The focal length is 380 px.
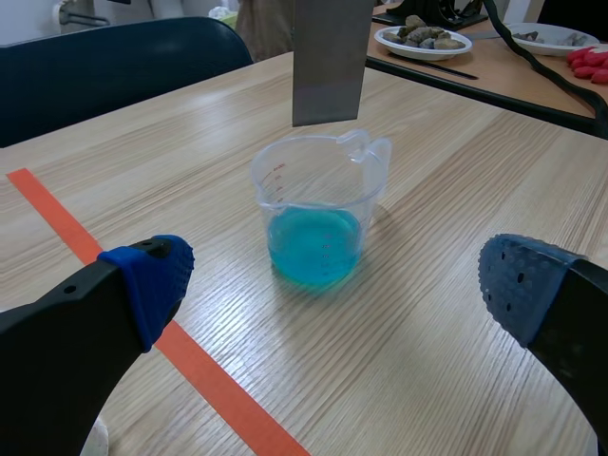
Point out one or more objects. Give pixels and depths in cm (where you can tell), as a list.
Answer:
- strip [332,54]: 19.5 cm
- blue beaker [318,204]

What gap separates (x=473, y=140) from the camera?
466mm

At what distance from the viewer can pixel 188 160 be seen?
42.4 centimetres

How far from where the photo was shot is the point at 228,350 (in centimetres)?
25.2

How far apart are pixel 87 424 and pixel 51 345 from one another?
22 mm

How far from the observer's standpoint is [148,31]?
57.9 cm

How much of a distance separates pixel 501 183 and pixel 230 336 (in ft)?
1.054

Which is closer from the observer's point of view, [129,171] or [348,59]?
[348,59]

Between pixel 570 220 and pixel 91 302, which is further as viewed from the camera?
pixel 570 220

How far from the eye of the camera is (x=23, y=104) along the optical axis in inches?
18.81

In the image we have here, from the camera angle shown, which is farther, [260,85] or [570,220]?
[260,85]

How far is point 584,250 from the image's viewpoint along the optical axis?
1.072 ft

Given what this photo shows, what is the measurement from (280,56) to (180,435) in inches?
25.43

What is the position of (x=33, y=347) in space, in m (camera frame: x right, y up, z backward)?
(-0.048, -0.020, -0.065)

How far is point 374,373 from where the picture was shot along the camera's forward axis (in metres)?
0.240

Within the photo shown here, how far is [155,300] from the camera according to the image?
0.095 metres

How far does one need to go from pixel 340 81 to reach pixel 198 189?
0.222 metres

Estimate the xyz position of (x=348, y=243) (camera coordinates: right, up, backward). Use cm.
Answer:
(2.9, -0.6, -26.7)
